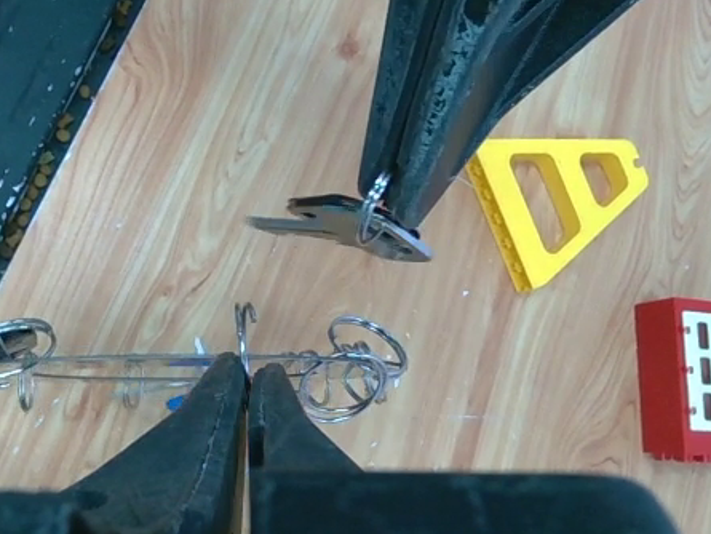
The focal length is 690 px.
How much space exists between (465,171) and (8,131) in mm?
265

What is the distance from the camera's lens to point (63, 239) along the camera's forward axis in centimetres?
32.5

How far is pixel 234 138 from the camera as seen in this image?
375 millimetres

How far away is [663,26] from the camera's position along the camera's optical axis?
54.4cm

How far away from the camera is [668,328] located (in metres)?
0.451

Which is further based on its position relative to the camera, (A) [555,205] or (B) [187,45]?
(A) [555,205]

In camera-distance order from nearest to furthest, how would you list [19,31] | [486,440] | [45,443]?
1. [45,443]
2. [19,31]
3. [486,440]

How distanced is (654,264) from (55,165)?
38.9 cm

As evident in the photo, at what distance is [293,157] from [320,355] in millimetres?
114

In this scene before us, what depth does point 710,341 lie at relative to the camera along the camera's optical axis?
1.483ft

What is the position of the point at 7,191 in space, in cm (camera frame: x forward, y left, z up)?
(31.8, 17.0, 3.7)

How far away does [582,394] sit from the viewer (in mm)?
443

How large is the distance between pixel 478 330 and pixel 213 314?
0.532 feet

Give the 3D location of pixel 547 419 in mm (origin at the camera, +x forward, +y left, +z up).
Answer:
(428, -115, -93)

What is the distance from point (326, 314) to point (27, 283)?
0.512 feet

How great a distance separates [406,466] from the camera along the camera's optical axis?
381 mm

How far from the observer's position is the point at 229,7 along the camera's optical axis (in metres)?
0.390

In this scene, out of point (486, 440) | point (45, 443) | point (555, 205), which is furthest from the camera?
point (555, 205)

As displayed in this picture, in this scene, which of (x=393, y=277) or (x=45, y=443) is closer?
(x=45, y=443)

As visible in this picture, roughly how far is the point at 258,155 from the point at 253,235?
4.6cm

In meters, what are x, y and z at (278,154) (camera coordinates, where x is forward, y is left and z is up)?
(0.385, 0.044, 0.063)

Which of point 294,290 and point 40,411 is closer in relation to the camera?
point 40,411

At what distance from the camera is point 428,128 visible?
0.119 metres
